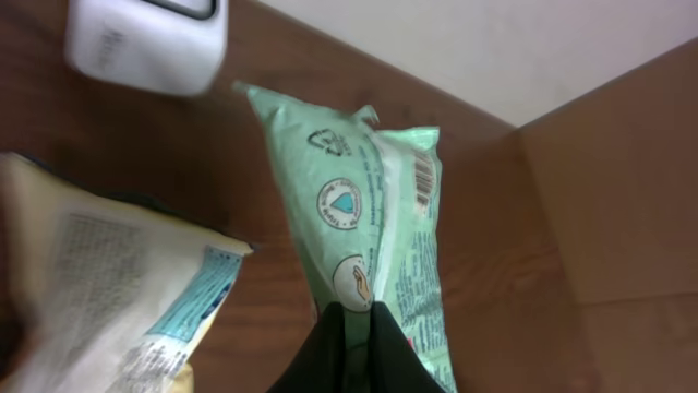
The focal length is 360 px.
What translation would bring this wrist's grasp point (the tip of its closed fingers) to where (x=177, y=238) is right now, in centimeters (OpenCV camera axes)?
(-8.6, -1.3, 8.1)

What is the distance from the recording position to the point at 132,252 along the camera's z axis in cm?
15.7

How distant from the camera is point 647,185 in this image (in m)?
0.65

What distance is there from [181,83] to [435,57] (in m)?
0.38

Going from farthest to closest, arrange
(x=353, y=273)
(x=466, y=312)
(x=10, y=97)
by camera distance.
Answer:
(x=466, y=312) → (x=10, y=97) → (x=353, y=273)

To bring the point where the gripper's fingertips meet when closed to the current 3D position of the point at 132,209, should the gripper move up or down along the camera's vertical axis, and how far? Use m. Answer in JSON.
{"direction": "up", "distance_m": 0.028}

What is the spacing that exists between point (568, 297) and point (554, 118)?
1.247ft

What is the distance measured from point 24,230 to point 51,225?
0.01 meters

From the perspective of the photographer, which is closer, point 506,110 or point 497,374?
point 497,374

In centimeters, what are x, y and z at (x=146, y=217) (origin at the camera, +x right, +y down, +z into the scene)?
(-9.7, 1.0, 16.7)

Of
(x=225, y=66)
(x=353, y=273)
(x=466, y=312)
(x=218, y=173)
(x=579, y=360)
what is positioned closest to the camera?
(x=353, y=273)

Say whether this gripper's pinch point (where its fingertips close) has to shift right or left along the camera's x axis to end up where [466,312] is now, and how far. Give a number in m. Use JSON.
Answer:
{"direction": "right", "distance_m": 0.147}

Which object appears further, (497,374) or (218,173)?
(497,374)

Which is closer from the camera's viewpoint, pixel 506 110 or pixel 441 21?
pixel 441 21

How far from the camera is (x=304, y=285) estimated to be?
30.2 centimetres

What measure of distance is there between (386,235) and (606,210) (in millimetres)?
763

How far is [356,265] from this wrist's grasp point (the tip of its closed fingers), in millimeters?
15

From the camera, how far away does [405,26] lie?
45.0 centimetres

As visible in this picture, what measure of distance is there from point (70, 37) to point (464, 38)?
0.45m

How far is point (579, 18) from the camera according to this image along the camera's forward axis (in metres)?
0.49

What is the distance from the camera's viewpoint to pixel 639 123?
65.7 cm

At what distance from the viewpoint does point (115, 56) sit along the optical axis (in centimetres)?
22.8

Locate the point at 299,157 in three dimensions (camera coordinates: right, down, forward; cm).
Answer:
(-1.5, -1.1, 10.2)

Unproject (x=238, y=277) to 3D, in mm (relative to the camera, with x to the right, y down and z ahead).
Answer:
(-85, 61, 265)

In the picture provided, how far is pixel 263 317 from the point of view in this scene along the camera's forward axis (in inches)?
10.54

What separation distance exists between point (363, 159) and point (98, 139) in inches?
8.28

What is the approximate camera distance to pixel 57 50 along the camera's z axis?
232 mm
